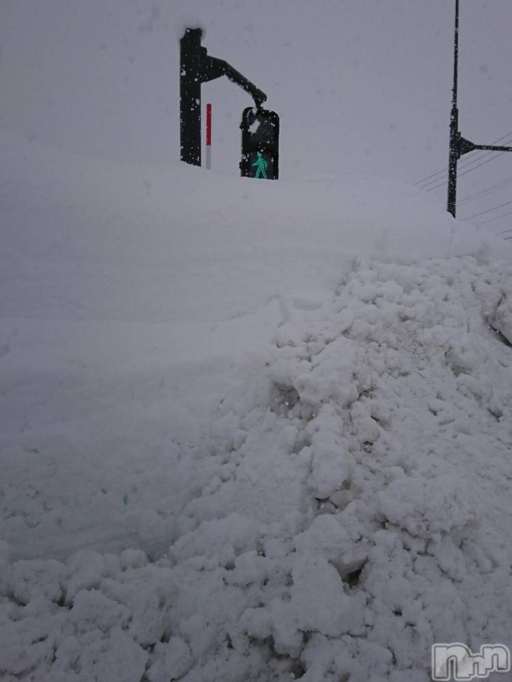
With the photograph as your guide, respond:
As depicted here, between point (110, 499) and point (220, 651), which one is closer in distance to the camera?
point (220, 651)

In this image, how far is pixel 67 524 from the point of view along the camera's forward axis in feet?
5.75

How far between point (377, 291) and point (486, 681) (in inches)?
93.0

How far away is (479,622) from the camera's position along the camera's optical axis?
1.51 m

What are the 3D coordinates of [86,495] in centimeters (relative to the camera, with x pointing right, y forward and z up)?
(-86, 184, -79)

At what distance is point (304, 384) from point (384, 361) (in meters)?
0.71

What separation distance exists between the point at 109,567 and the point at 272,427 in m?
1.10

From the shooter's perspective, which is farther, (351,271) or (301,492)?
(351,271)

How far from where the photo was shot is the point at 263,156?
5.21m

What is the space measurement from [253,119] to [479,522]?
5306 millimetres

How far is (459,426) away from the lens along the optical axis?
2.37 m

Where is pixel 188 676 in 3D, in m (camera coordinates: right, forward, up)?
(-0.25, 1.34, -1.24)

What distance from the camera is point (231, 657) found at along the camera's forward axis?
1396 millimetres

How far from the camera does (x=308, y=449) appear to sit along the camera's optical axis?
2021 mm

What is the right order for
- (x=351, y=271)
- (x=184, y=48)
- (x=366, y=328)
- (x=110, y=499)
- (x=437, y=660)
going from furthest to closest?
(x=184, y=48)
(x=351, y=271)
(x=366, y=328)
(x=110, y=499)
(x=437, y=660)

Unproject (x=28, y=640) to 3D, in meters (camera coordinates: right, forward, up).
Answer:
(-0.83, 1.32, -1.10)

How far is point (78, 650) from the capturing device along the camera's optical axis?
4.36 feet

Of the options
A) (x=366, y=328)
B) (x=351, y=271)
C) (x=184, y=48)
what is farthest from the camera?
(x=184, y=48)

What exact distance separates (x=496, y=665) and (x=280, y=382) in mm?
1607

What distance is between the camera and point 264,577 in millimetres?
1594

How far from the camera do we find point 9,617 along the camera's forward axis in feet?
4.57

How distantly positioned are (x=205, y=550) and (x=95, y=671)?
0.56 metres
